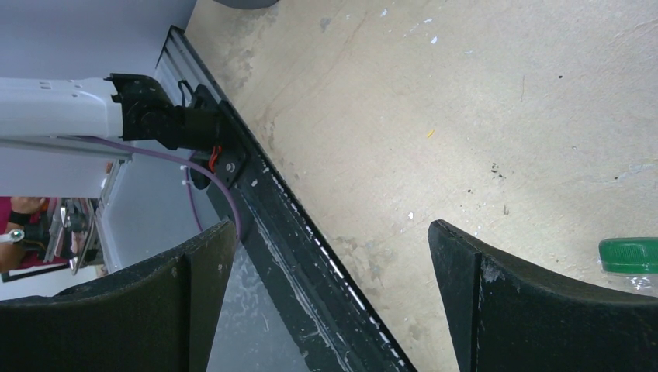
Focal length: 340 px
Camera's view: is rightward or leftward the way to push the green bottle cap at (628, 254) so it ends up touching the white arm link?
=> Leftward
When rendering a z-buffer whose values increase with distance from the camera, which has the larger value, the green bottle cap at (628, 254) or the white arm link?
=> The white arm link
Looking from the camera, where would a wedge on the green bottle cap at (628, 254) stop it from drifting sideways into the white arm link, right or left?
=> Left
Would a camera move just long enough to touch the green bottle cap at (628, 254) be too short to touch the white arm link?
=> Yes
